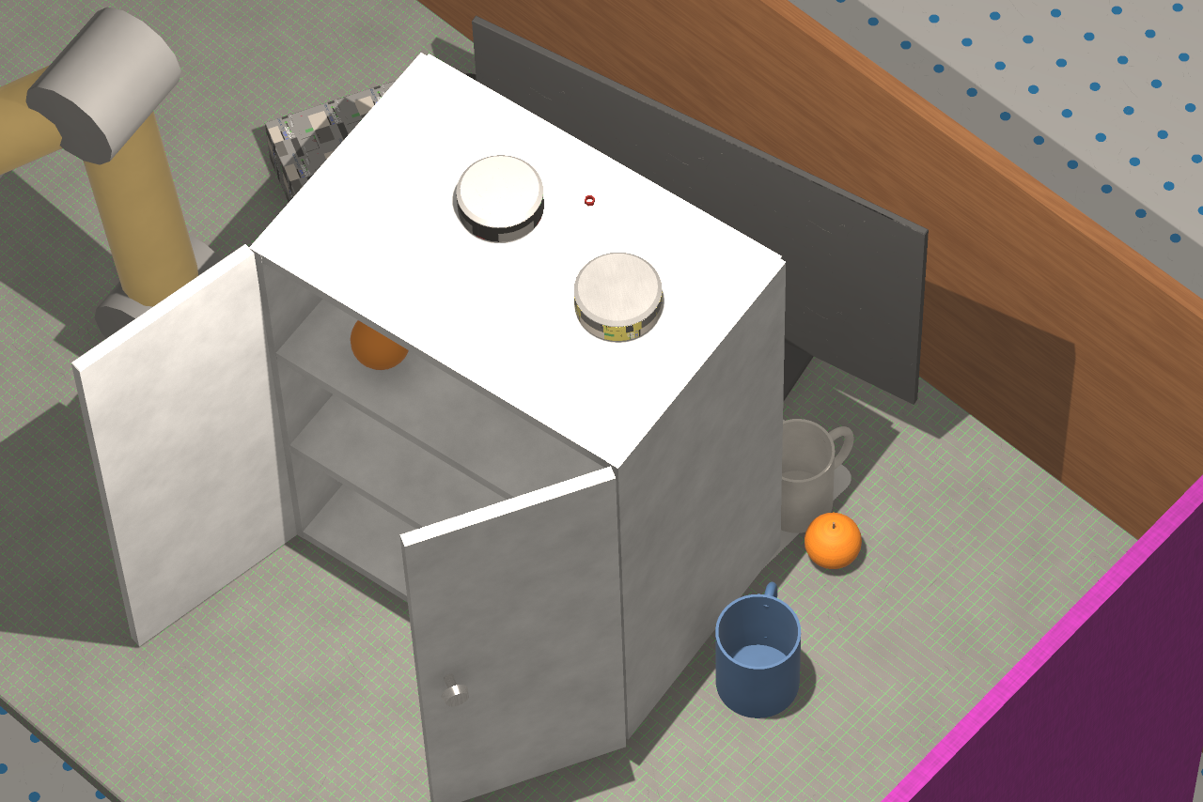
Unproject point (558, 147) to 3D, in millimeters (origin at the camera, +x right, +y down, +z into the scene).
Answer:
(-42, -250, 4795)

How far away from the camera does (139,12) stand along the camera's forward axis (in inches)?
219.82

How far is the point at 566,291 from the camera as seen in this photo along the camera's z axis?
185.34 inches

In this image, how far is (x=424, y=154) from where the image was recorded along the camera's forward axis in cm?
479.5

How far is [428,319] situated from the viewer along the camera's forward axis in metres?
4.694

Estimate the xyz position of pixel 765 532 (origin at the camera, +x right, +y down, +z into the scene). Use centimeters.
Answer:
(17.3, 13.9, 512.5)

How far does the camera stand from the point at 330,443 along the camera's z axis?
5048 mm

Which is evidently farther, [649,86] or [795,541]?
[649,86]

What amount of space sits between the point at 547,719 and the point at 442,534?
1.467 ft

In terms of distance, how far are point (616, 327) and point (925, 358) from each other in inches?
42.47

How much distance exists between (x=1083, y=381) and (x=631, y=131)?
69.9cm

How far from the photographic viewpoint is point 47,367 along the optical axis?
5.336 m

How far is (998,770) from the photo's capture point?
486.6 cm

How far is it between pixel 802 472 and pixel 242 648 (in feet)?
2.075

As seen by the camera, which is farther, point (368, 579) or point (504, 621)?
point (368, 579)

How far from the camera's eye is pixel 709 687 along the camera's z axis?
5112 mm

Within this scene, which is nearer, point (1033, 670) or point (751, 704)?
point (1033, 670)

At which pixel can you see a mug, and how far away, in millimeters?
(757,655), 5126 millimeters
